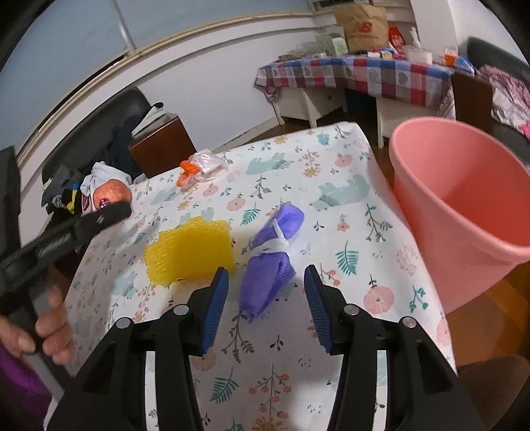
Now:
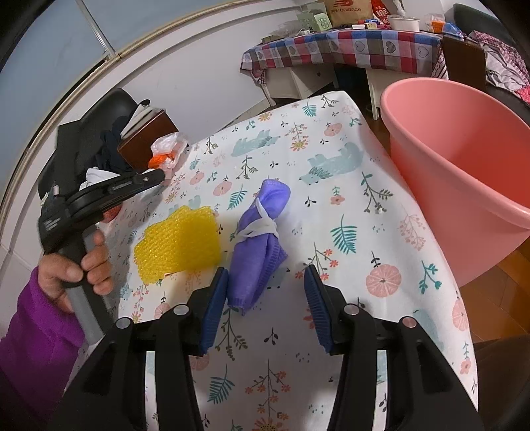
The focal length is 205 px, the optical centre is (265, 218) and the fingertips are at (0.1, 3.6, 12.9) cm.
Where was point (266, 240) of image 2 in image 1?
[280, 258]
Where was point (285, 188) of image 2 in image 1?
[300, 213]
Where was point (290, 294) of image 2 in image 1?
[296, 306]
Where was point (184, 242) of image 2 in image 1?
[196, 250]
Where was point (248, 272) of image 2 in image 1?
[261, 284]
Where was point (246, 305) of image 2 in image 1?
[256, 313]
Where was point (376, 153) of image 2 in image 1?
[381, 187]
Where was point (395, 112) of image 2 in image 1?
[402, 151]
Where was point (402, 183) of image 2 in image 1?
[401, 217]
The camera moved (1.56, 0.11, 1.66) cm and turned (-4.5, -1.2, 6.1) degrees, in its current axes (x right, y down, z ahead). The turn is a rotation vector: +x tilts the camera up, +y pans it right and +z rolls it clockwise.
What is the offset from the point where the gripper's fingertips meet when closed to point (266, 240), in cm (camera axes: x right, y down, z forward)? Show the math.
In image 1: (280, 258)
Lens distortion: small
Corrected for the turn = (280, 258) rotated by (4.5, 1.2, -6.1) degrees = (287, 240)
Shift in x = 287 - 266 = 21 px
Pixels from centre = 287 - 265 = 22 px
Depth = (focal length * move right - pixels from centre * move ahead) / shift = (205 * 1.56 - 22 * 1.66) / 21 = (319.8 - 36.52) / 21 = 283.28 / 21 = 13.5 cm
Right of the camera = (x - centre x) * depth / focal length = (266 - 265) * 13.5 / 205 = 0.1 cm
Down from the camera = (y - centre y) * depth / focal length = (240 - 218) * 13.5 / 205 = 1.4 cm
From the fingertips = (right, down, depth) - fingertips = (0.1, 1.4, 13.5) - (0.1, 3.6, 12.9) = (0.0, -2.2, 0.6) cm
Between the fingers? no
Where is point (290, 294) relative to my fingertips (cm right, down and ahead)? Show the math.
In image 1: (296, 306)
Lens distortion: too large to triangulate
Depth by eye ~ 12.6 cm
Right of the camera ~ 1.6 cm
Down from the camera ~ 4.9 cm
From the fingertips = (right, down, depth) - fingertips = (1.6, 4.9, 12.6) - (0.1, 3.6, 12.9) = (1.5, 1.3, -0.3) cm
Between the fingers? maybe
